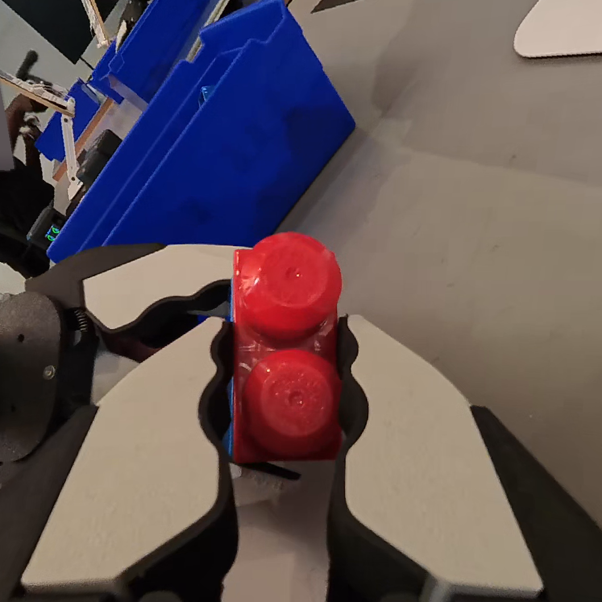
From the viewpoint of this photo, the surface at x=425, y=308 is 229 millimeters away.
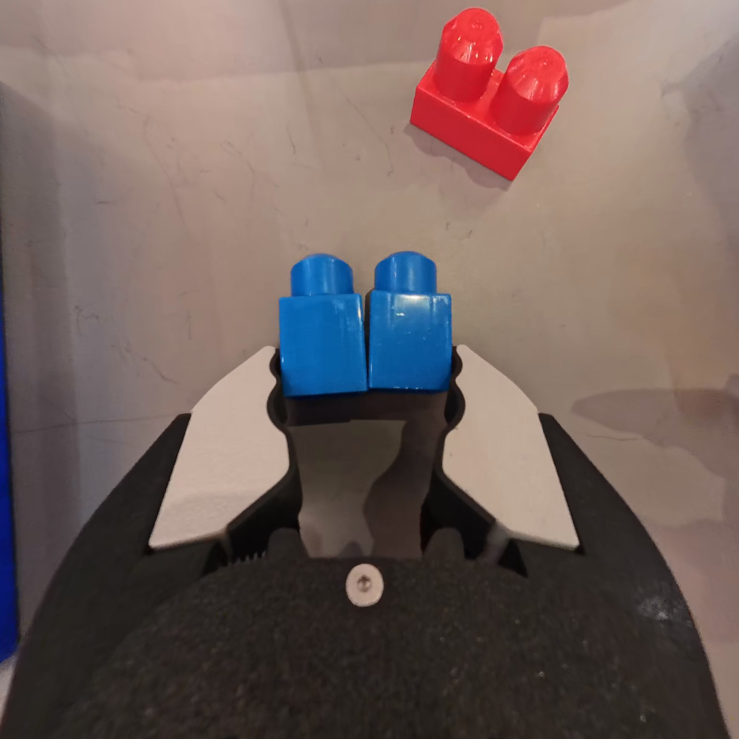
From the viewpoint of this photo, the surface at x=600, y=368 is 152 millimeters away.
